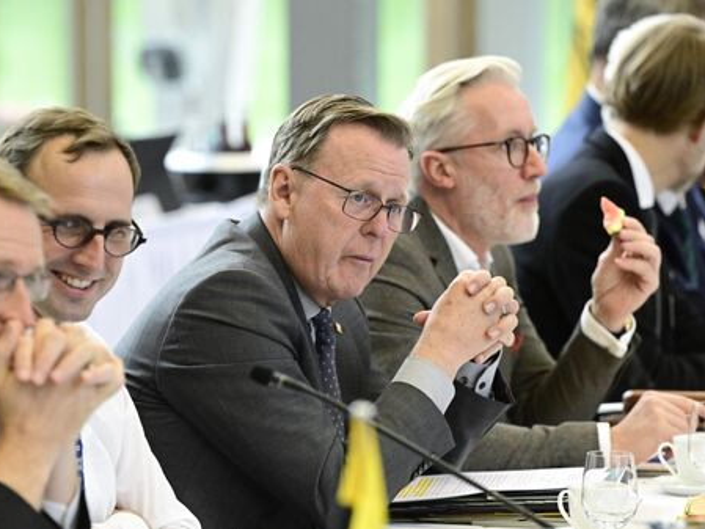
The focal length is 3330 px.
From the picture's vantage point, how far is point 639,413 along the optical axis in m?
5.79

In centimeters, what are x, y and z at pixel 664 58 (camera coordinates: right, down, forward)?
(74, -49, 789)

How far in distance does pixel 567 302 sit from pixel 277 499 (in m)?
2.60

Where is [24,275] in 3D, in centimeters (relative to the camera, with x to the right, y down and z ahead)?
(-37, 1, 372)

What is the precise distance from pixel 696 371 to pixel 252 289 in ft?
9.04

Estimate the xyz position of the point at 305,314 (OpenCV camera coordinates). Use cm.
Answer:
(-8, 8, 535)

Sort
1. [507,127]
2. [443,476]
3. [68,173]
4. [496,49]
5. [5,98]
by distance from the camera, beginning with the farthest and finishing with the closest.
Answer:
[5,98] > [496,49] > [507,127] > [443,476] > [68,173]

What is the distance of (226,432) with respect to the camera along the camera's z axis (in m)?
4.90

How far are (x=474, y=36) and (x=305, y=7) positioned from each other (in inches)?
55.1

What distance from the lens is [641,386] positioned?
7562mm

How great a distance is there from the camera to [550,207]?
25.0ft

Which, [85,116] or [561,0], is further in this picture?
[561,0]

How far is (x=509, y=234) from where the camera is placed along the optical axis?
6.58 m

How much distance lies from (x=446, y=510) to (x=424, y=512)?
3 cm

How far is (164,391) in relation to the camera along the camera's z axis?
5027 mm

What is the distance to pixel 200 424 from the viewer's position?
4.97 meters

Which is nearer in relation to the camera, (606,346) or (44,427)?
(44,427)

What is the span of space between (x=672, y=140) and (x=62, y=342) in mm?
4427

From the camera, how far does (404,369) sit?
4.97m

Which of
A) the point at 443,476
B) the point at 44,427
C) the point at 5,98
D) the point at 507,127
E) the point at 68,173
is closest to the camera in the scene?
the point at 44,427

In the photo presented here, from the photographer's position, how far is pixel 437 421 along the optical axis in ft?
16.1

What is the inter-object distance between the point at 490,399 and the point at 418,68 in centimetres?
957
